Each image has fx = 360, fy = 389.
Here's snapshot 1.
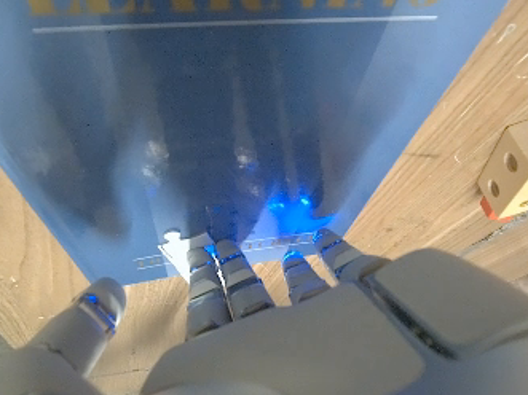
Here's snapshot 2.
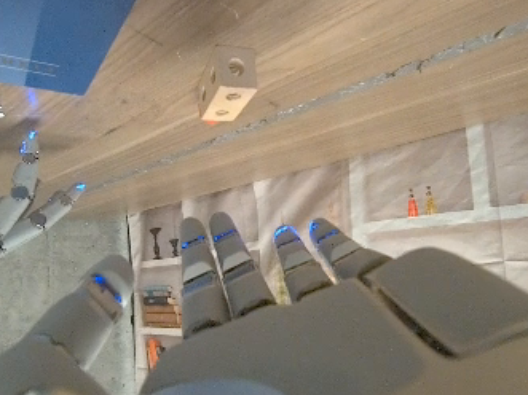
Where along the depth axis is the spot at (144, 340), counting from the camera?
~90.7cm.
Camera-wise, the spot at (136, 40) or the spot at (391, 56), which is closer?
The spot at (136, 40).
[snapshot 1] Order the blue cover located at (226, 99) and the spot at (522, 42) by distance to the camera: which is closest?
The blue cover located at (226, 99).
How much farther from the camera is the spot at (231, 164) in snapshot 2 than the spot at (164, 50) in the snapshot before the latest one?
42.0cm.
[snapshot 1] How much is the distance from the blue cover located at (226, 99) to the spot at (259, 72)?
~2.1cm.
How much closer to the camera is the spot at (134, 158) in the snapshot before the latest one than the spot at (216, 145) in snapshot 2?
26.6cm.
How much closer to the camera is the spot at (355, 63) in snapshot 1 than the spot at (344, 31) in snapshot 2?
8.0cm.
